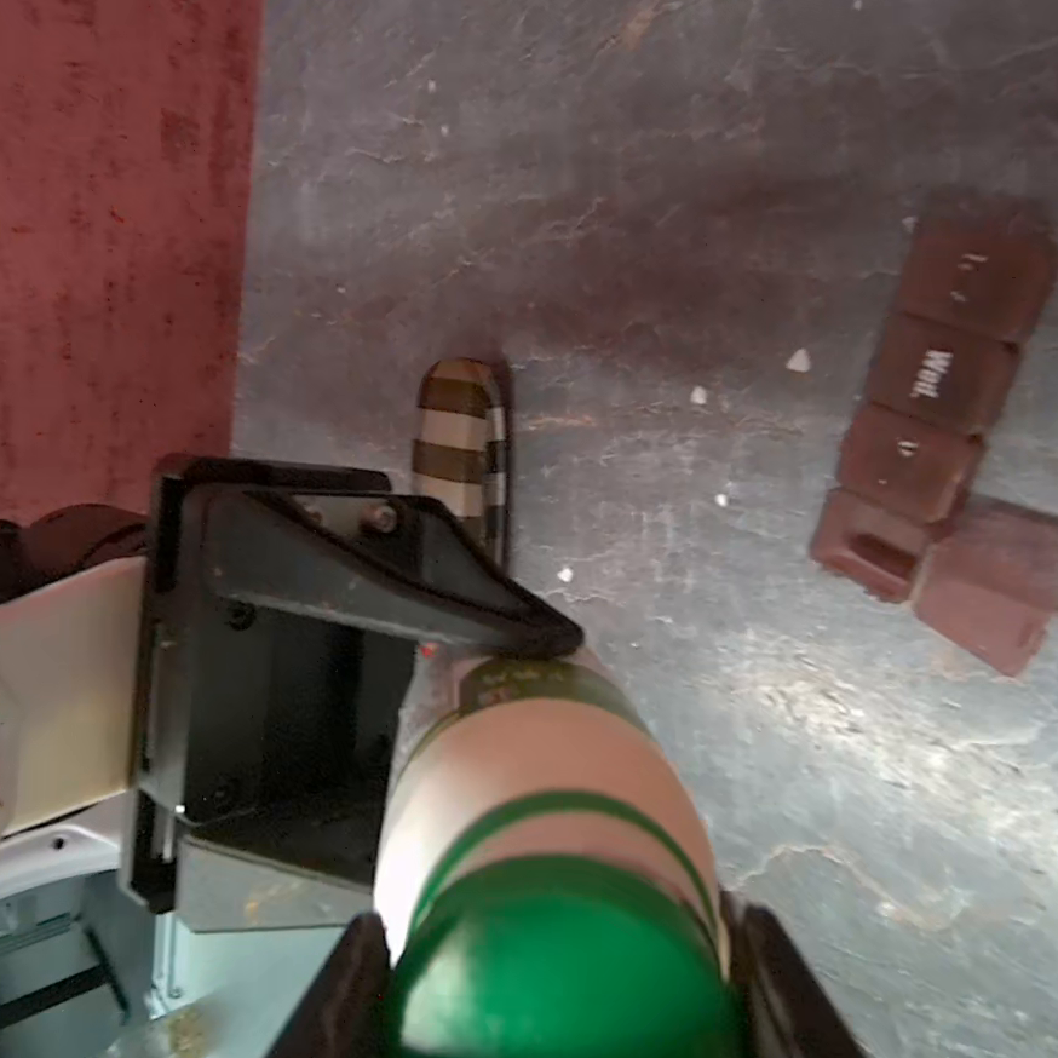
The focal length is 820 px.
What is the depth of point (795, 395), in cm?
32.4
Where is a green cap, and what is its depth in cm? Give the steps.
Location: (558, 1011)
Opposite edges: (389, 1050), (741, 1050)
Span in the image = 741 - 389 = 352 px
Actual span ≈ 3.2 cm
Depth = focal length × actual span / span in the image = 820 × 3.2 / 352 = 7.5 cm
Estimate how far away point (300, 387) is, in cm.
60.9
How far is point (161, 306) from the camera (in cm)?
69.3
